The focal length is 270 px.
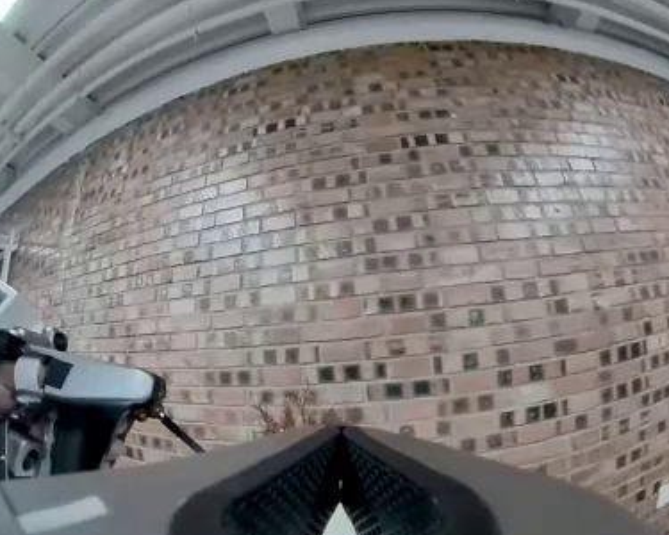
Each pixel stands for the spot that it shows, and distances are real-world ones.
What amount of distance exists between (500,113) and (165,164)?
1.373 meters

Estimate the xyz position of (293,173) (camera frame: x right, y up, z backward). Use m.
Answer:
(-0.141, 0.325, -0.915)

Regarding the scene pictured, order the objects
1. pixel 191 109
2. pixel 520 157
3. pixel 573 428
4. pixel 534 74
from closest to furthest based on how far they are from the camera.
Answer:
pixel 573 428
pixel 520 157
pixel 534 74
pixel 191 109

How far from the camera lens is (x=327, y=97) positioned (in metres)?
0.991

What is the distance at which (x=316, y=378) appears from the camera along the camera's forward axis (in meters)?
0.722

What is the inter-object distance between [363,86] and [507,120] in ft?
1.838

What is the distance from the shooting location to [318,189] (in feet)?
2.885

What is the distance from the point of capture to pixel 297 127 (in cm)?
97.2

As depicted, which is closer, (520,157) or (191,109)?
(520,157)

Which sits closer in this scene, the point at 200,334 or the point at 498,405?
the point at 498,405

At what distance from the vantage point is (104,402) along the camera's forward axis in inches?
5.23

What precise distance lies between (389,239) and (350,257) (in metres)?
0.128

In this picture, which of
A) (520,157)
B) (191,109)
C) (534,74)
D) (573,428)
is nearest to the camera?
(573,428)

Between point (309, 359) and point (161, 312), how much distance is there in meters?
0.581

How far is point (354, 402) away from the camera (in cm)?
68.6

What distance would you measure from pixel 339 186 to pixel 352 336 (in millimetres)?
477

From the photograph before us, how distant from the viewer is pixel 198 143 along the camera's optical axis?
1.056m

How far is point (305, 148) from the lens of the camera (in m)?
0.935

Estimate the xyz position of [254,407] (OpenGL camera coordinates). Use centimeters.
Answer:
(-24.6, -41.8, -73.1)

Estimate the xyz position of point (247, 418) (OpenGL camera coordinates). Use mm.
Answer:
(-271, -454, -726)

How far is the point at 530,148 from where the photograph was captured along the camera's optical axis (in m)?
0.790

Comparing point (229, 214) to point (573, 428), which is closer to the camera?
point (573, 428)

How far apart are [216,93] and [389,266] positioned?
1.155 meters
